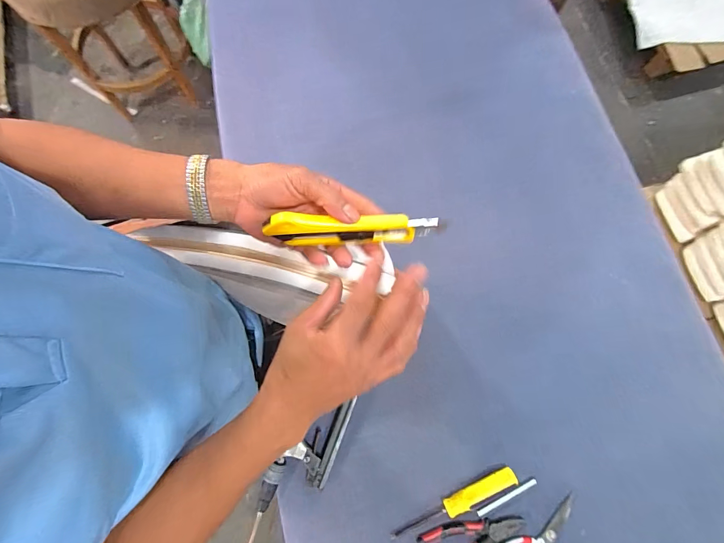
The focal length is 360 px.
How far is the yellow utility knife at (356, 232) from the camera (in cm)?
33.3
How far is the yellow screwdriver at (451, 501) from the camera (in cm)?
52.5
